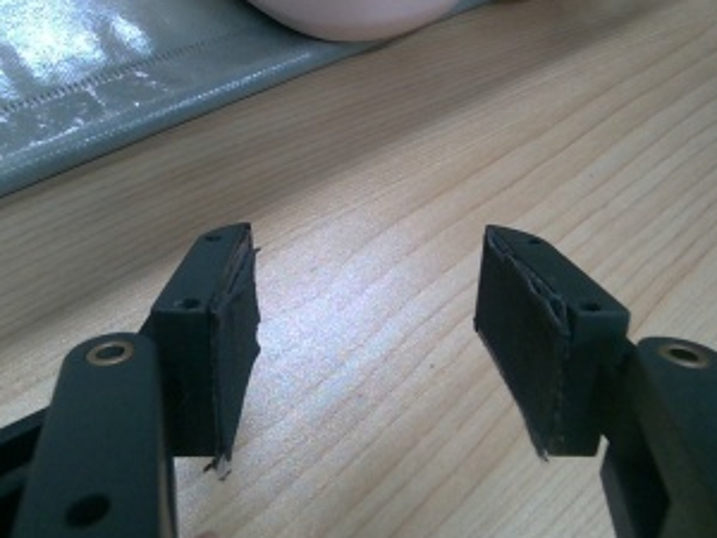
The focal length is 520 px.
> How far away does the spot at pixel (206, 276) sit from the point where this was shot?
3.3in
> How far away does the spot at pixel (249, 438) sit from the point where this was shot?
5.0in
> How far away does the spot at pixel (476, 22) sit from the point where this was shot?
9.4in
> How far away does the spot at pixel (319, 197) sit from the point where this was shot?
6.6in
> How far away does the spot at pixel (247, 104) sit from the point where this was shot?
7.2in
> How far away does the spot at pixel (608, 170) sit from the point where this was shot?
8.2in
